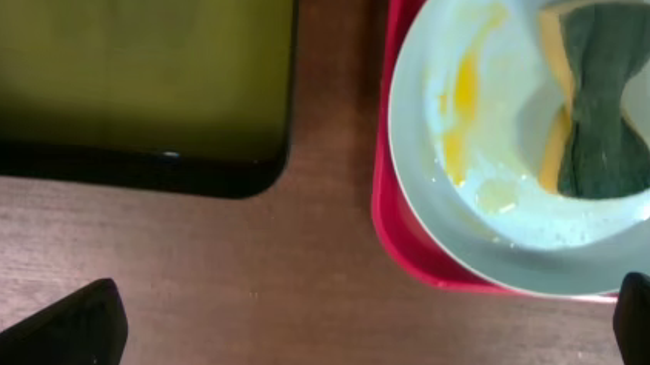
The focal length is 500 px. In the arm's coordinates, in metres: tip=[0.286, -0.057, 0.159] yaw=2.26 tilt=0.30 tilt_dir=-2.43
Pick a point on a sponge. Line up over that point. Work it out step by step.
Sponge: pixel (604, 34)
Where the gripper would land: (373, 142)
Offset right in the picture ~ 0.100 m
Offset up in the picture ~ 0.056 m
Picture right, in the arm's axes = (cos(yaw), sin(yaw)) = (cos(2.26), sin(2.26)) = (-0.636, 0.772)
Picture up, in the arm's axes = (-sin(yaw), cos(yaw)) = (-0.772, -0.636)
Move = offset right * picture right + offset up * picture up = 0.100 * (-0.636, 0.772) + 0.056 * (-0.772, -0.636) = (-0.107, 0.042) m
Target = tip + move = (0.286, -0.057) + (-0.107, 0.042) = (0.179, -0.015) m
Distance to move = sqrt((-0.107)**2 + 0.042**2) = 0.115 m
Lined up to begin with (within 0.02 m)? 0.115 >= 0.02, so no
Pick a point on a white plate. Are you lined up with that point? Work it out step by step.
White plate: pixel (552, 244)
Where the gripper would land: (373, 142)
Offset right in the picture ~ 0.097 m
Offset up in the picture ~ -0.055 m
Picture right, in the arm's axes = (cos(yaw), sin(yaw)) = (cos(2.26), sin(2.26)) = (-0.636, 0.772)
Picture up, in the arm's axes = (-sin(yaw), cos(yaw)) = (-0.772, -0.636)
Move = offset right * picture right + offset up * picture up = 0.097 * (-0.636, 0.772) + (-0.055) * (-0.772, -0.636) = (-0.019, 0.110) m
Target = tip + move = (0.286, -0.057) + (-0.019, 0.110) = (0.267, 0.053) m
Distance to move = sqrt((-0.019)**2 + 0.110**2) = 0.112 m
Lined up (within 0.02 m)? 0.112 >= 0.02, so no
